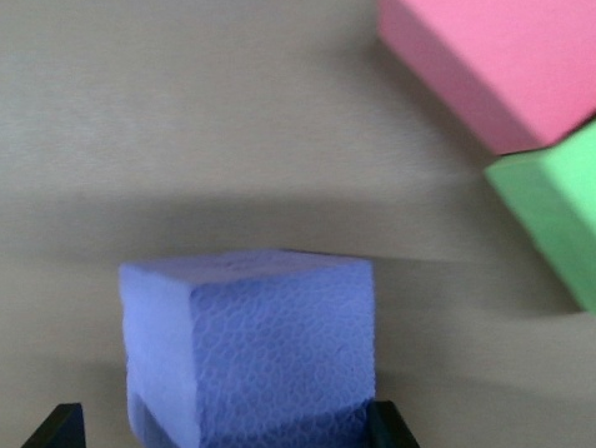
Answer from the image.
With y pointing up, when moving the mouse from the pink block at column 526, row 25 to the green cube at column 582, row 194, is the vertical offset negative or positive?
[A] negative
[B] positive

A

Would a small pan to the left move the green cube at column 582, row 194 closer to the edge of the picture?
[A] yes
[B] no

A

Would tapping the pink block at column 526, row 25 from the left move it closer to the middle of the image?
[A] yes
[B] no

B

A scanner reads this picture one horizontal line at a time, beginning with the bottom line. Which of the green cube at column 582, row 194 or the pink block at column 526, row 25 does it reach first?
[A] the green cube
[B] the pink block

A

